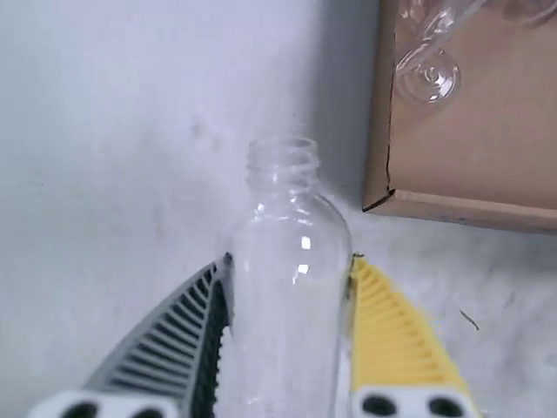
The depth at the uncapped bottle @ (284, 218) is 0.119 meters.
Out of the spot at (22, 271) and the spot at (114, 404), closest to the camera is the spot at (114, 404).
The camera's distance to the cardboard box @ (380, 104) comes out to 0.208 meters.
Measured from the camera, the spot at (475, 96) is 0.227 meters away.
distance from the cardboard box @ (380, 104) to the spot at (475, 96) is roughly 0.063 meters
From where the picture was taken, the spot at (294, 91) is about 0.227 meters away.
